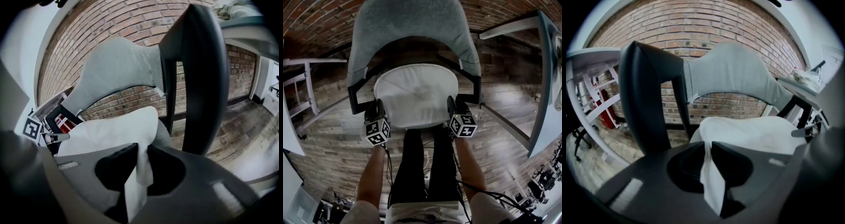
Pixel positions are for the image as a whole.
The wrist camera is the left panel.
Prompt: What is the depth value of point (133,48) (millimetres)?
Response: Approximately 187 mm

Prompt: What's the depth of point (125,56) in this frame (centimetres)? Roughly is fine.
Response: Approximately 22 cm

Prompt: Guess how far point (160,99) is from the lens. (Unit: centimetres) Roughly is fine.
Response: Approximately 57 cm

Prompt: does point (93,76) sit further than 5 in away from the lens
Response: Yes

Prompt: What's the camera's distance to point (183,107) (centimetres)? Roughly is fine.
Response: Approximately 59 cm

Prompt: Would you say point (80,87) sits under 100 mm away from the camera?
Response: No

